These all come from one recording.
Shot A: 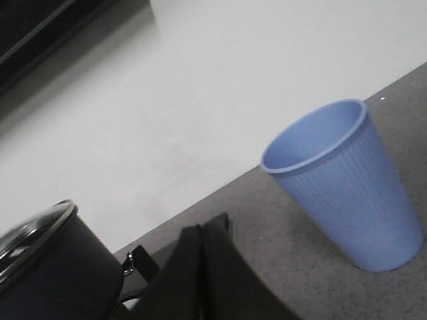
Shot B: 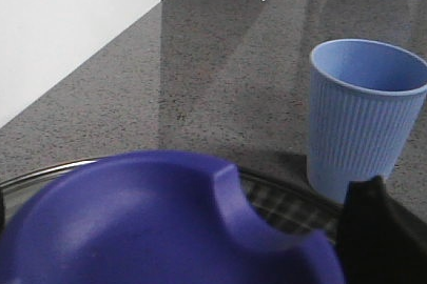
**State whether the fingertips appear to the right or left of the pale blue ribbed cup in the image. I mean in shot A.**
left

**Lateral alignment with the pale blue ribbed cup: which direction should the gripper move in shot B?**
right

